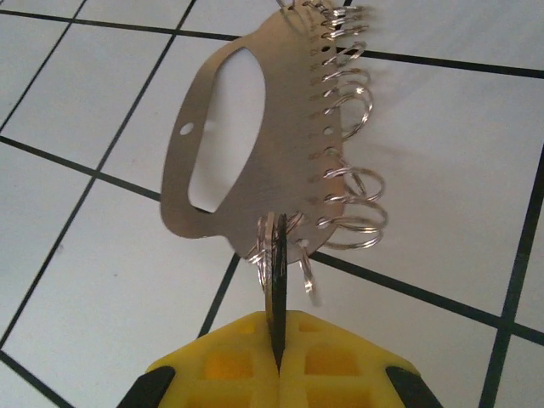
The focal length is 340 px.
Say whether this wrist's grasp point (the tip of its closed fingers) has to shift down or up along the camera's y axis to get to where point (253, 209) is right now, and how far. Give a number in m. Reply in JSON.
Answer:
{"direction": "up", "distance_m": 0.034}

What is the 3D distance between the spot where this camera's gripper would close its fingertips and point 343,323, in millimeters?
41

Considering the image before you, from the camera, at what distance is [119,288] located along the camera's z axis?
15.7 centimetres

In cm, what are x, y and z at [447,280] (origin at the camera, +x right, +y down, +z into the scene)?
(6.3, 2.6, 11.9)

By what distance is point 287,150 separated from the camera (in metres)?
0.15

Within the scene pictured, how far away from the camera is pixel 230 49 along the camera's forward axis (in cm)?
18.8

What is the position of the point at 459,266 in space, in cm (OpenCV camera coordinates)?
(6.7, 2.1, 12.0)

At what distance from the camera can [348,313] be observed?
12.5cm

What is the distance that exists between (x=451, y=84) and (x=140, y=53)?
179mm

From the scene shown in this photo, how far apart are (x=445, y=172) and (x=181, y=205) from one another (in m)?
0.12

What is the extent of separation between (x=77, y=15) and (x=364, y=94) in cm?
22.5

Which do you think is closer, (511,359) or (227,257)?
(511,359)

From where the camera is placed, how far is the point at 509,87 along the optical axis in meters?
0.14

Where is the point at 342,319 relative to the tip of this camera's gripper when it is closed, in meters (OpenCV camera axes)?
(0.024, 0.007, 0.032)

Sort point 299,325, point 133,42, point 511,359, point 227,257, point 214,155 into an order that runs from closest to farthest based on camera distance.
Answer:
point 299,325
point 511,359
point 227,257
point 214,155
point 133,42

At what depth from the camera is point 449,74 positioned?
0.477 ft

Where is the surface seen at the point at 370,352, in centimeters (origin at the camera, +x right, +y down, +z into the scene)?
(2.0, 2.9, 6.8)

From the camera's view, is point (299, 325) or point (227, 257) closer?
point (299, 325)

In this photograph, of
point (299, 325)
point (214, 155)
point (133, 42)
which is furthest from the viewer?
point (133, 42)

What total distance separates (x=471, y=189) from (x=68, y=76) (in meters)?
0.25

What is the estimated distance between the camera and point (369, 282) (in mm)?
127

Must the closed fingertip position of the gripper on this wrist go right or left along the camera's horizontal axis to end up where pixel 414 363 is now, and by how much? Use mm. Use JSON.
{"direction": "right", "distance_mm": 47}

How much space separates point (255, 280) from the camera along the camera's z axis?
14.0 centimetres

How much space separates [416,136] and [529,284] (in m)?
0.07

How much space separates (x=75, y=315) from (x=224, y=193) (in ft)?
0.30

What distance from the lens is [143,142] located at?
7.24 inches

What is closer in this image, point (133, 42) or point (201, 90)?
point (201, 90)
